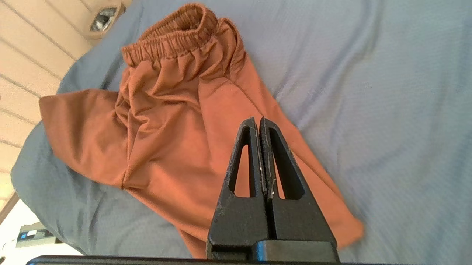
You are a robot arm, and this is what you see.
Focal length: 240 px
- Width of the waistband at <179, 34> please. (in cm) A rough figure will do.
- About 7 cm.
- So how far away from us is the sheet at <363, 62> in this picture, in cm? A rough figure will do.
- Estimated at 38 cm.
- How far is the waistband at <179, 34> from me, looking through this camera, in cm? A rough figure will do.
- Roughly 38 cm.
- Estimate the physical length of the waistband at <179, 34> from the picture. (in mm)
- Roughly 167 mm.
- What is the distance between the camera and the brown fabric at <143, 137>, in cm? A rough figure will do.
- Roughly 39 cm.
